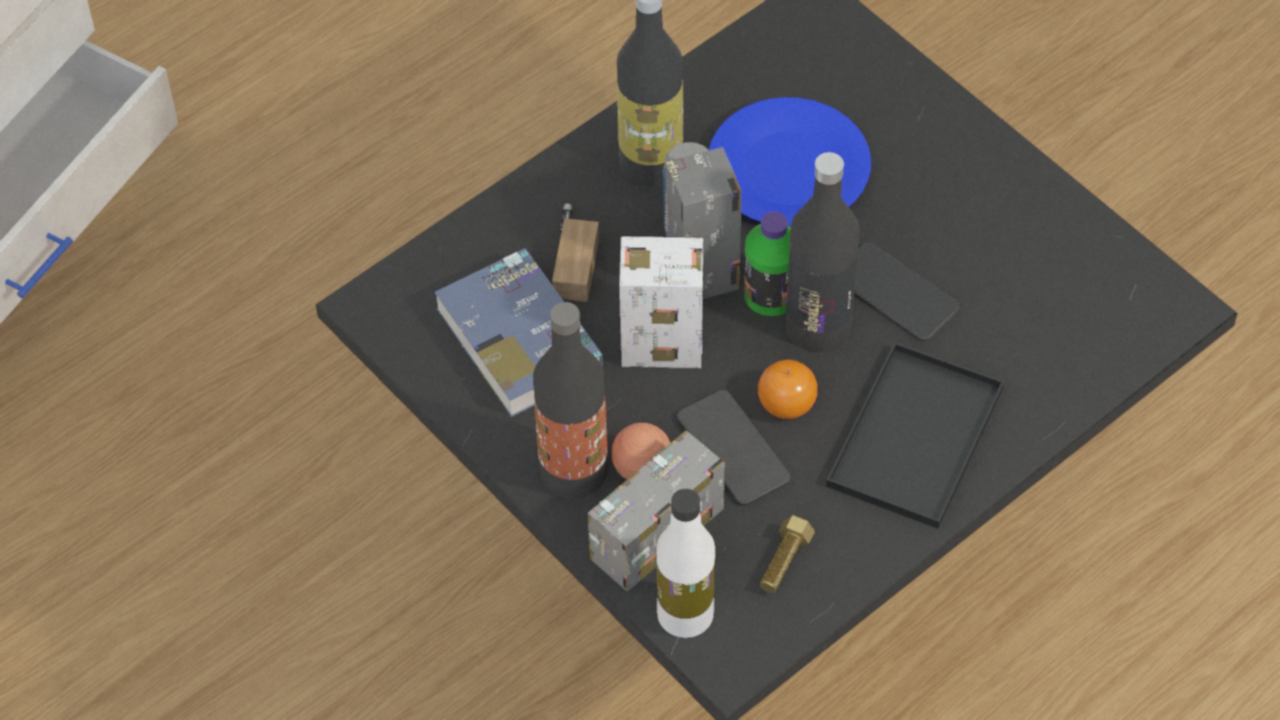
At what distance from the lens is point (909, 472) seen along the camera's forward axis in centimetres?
322.6

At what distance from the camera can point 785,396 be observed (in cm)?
322.6

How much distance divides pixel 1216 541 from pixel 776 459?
90.7cm

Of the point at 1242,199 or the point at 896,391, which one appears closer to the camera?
the point at 896,391

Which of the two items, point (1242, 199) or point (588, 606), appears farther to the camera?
point (1242, 199)

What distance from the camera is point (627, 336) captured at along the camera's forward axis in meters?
3.264

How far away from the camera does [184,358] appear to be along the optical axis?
13.346ft

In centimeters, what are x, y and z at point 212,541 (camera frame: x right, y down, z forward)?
(-57.5, 24.4, 389.9)

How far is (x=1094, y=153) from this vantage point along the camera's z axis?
4255mm

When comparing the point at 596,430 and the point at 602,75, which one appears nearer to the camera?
the point at 596,430

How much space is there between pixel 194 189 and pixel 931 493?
1.470 meters

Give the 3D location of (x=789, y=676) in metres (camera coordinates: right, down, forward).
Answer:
(0.160, 0.340, 3.112)

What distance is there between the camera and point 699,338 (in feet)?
10.705

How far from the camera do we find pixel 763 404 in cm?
325.1

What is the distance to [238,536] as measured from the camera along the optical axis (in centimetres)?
390.3

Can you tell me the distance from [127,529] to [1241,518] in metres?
1.501

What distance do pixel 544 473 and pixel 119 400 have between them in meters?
1.034

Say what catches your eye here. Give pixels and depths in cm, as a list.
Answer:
- bottle [685, 569]: 299.9 cm
- bolt [786, 551]: 314.7 cm
